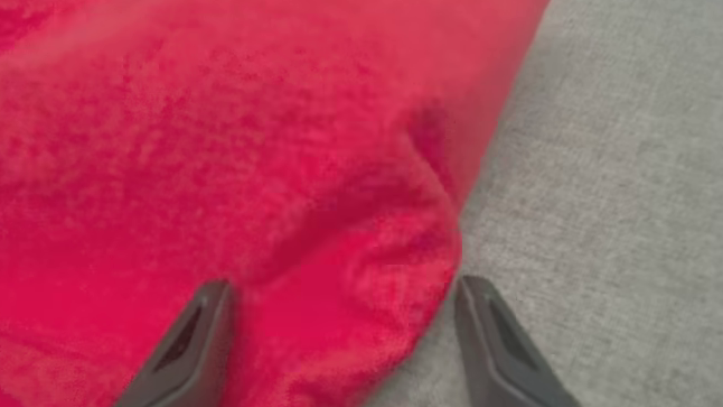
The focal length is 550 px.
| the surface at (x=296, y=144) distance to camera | 10.1 centimeters |
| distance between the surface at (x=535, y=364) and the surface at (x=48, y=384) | 8.4 centimeters |
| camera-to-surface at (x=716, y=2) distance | 15.3 centimeters |
